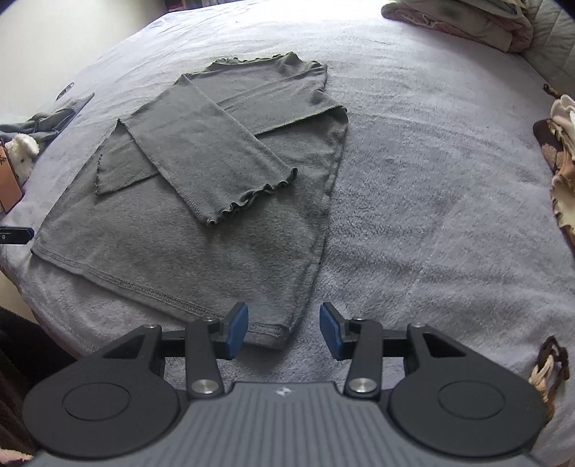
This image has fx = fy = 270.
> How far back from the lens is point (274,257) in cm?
20.8 centimeters
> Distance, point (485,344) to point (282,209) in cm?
20.2 centimeters
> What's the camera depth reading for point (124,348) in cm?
6.7 centimeters
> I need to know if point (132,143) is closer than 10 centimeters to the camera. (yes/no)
No
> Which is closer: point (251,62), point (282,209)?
Point (282,209)
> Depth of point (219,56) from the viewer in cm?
48.8 centimeters
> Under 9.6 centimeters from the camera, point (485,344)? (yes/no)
No
